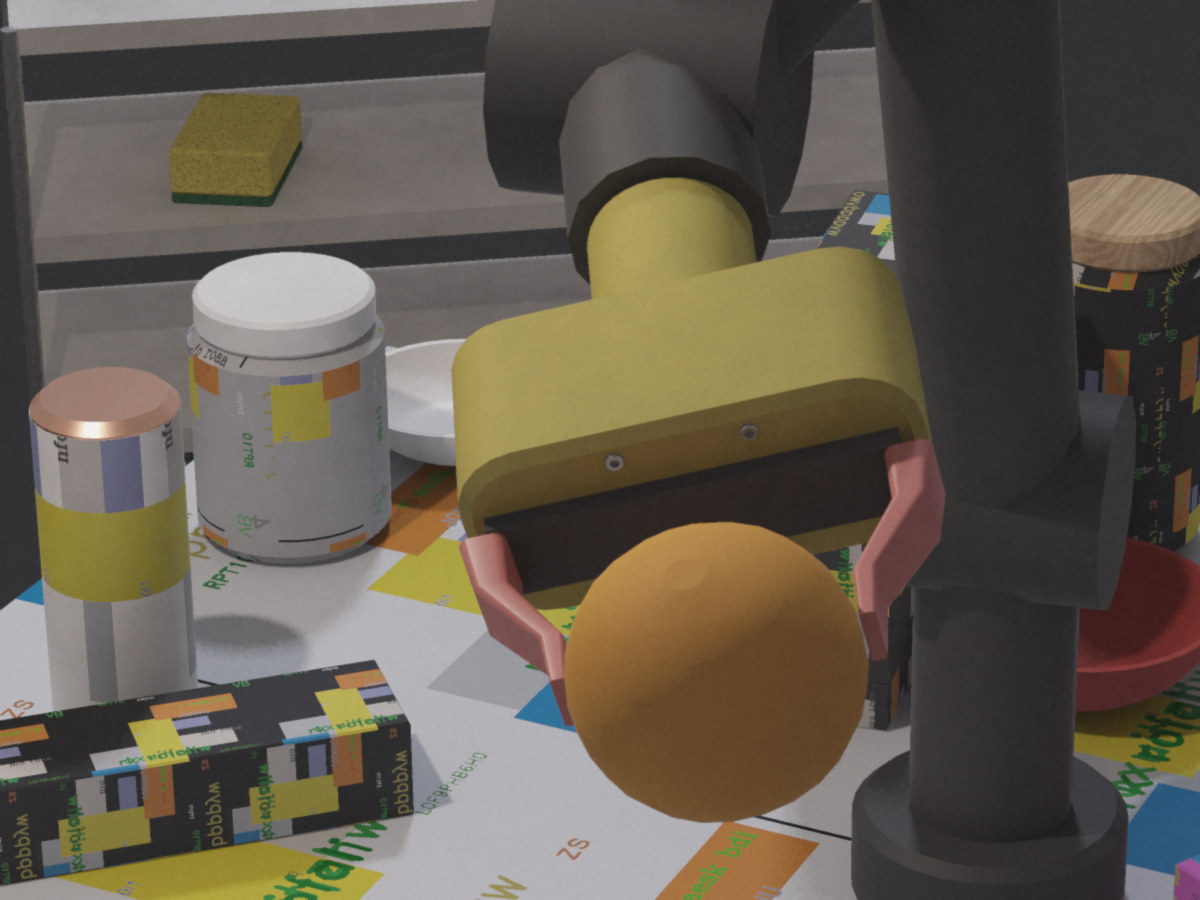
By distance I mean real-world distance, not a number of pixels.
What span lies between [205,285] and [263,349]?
0.150 feet

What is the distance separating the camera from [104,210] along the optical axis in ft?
8.459

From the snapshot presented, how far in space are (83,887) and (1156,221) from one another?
476mm

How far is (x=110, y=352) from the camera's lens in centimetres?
270.8

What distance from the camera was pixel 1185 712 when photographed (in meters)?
1.580

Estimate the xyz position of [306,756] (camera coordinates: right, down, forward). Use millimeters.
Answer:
(-101, 106, 1498)

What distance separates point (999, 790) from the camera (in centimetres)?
142.6

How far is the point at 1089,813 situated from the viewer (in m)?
1.450

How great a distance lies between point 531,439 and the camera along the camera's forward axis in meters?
1.070

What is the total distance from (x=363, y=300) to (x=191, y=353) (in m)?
0.070

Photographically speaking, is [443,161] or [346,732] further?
[443,161]

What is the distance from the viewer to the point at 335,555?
1.694 meters

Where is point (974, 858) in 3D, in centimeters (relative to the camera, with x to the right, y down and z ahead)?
(12.3, 13.4, 142.6)

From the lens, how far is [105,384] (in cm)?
152.9

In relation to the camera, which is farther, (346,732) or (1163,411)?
(1163,411)

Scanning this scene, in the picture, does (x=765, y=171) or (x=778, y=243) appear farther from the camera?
(x=778, y=243)

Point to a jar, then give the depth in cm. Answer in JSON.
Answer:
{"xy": [289, 408], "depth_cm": 165.6}

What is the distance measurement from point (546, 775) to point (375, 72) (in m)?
2.755
